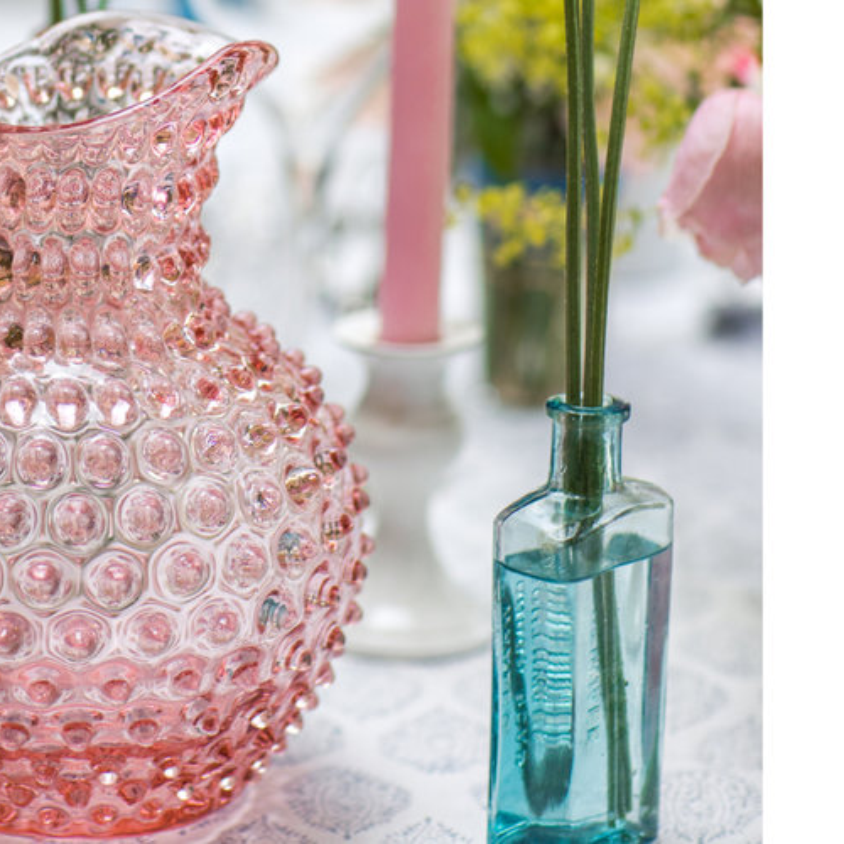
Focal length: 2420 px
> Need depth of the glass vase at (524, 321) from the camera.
1.168 meters
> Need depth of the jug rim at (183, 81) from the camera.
0.691 meters
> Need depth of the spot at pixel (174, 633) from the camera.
0.687 meters
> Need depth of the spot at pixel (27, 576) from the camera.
0.680 meters
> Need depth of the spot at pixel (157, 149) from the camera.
0.701 meters
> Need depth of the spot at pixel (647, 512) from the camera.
0.709 meters
